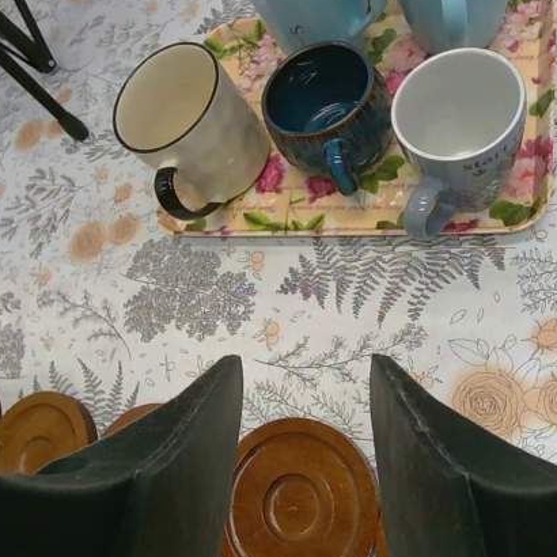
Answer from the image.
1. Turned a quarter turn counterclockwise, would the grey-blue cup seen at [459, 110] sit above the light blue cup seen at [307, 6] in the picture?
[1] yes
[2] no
1
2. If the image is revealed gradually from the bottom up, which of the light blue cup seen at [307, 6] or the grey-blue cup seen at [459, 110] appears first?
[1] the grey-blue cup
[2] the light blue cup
1
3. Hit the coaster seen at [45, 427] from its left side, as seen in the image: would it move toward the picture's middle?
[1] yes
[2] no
1
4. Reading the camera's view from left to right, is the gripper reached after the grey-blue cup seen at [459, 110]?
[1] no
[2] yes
1
